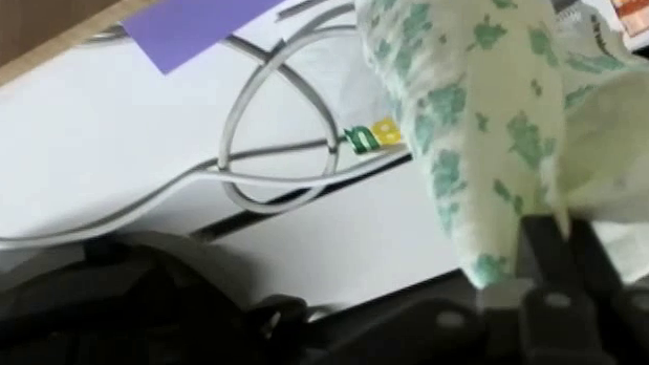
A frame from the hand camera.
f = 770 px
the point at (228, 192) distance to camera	30.0 inches
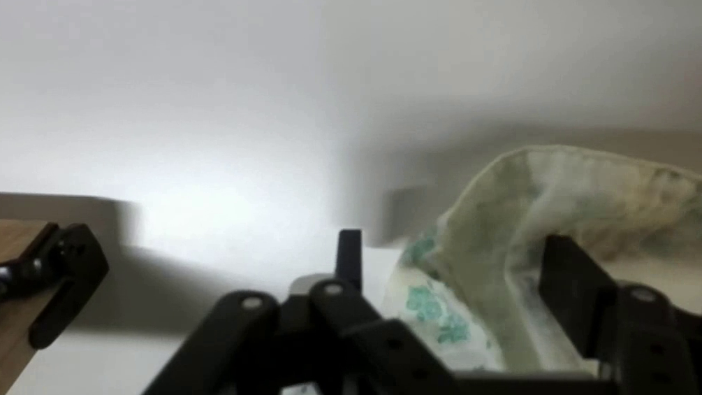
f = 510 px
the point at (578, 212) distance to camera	6.4 inches
